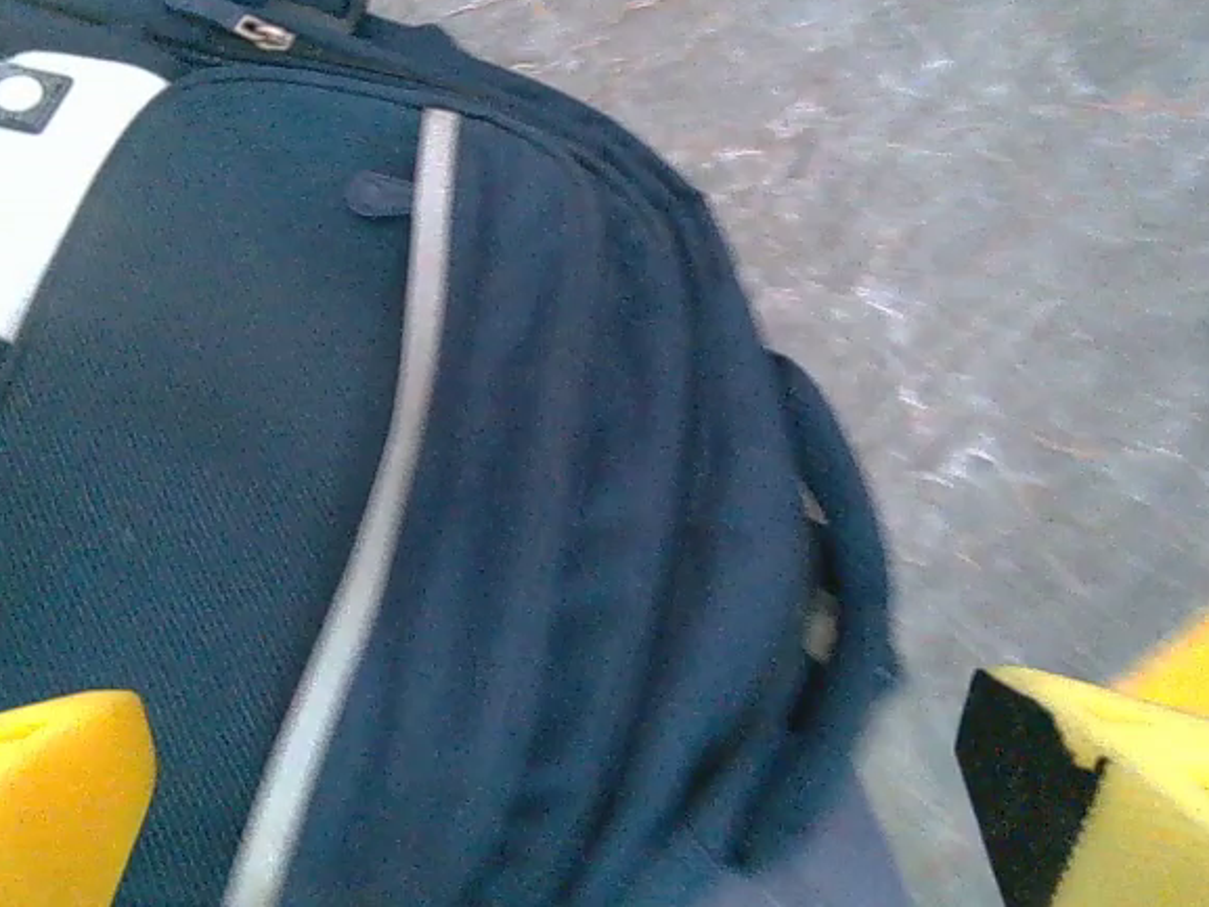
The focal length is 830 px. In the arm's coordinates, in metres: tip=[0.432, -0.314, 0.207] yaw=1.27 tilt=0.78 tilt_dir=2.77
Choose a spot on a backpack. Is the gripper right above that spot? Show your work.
Backpack: pixel (344, 413)
Where the gripper would land: (530, 696)
Gap right in the picture ~ -0.049 m
Gap up in the picture ~ 0.072 m
Picture right, in the arm's axes = (cos(yaw), sin(yaw)) = (cos(1.27), sin(1.27)) = (0.296, 0.955)
Picture up, in the arm's axes = (-sin(yaw), cos(yaw)) = (-0.955, 0.296)
Move = gap right * picture right + gap up * picture up = -0.049 * (0.296, 0.955) + 0.072 * (-0.955, 0.296) = (-0.083, -0.025) m
New position = tip + move = (0.432, -0.314) + (-0.083, -0.025) = (0.349, -0.339) m
Distance to move = sqrt((-0.083)**2 + (-0.025)**2) = 0.087 m
Lined up (within 0.02 m)? 0.087 >= 0.02, so no
